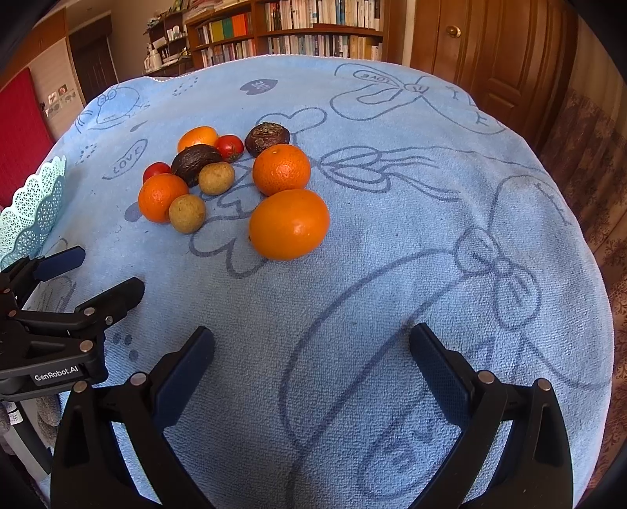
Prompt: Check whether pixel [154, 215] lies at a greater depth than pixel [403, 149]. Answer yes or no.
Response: No.

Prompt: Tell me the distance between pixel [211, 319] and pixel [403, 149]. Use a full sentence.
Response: In the real scene, pixel [211, 319] and pixel [403, 149] are separated by 0.207 metres, point to point.

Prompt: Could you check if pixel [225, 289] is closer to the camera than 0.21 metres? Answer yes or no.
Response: Yes.

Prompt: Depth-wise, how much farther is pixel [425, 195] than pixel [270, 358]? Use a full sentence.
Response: Relative to the camera, pixel [425, 195] is deeper than pixel [270, 358] by 0.055 metres.

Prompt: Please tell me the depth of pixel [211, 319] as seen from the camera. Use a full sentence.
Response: From where the picture was taken, pixel [211, 319] is about 0.119 metres away.

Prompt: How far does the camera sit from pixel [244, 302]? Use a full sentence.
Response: In this image, the depth of pixel [244, 302] is roughly 0.123 metres.

